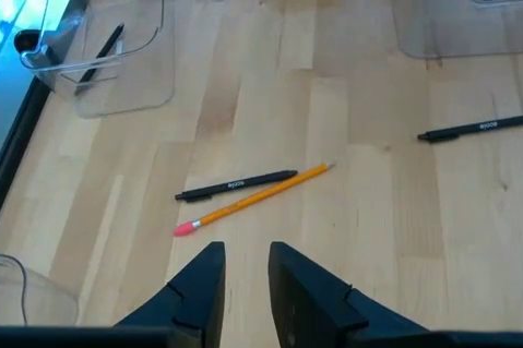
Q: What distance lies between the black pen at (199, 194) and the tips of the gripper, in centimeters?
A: 30.9 cm
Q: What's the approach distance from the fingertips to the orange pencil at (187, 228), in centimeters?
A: 27.1 cm
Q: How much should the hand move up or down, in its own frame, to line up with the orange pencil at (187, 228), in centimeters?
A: Down by 11.3 cm
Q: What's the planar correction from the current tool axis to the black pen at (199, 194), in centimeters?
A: Left by 3.1 cm, down by 8.1 cm
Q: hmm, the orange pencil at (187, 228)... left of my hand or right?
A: Left
